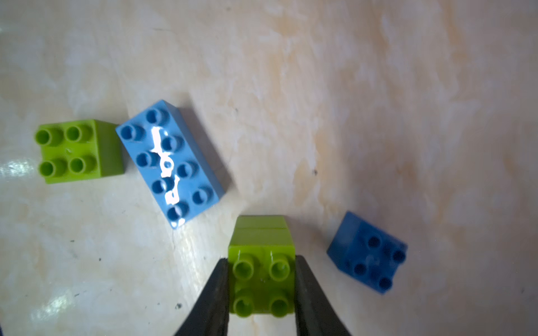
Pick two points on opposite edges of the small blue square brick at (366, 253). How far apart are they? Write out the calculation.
Actual size ≈ 3.0 cm
Edge pixels: (353, 277), (380, 229)
Size in pixels = √((380 − 353)² + (277 − 229)²) = 55 px
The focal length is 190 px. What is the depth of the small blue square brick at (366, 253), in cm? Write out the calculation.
Depth = focal length × actual size ÷ size in pixels = 190 × 3.0 ÷ 55 = 10.4 cm
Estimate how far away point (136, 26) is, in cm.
12.3
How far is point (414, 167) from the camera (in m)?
0.129
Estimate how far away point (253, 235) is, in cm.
9.9
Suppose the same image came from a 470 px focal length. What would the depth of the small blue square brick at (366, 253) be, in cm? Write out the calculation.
Depth = focal length × actual size ÷ size in pixels = 470 × 3.0 ÷ 55 = 25.6 cm
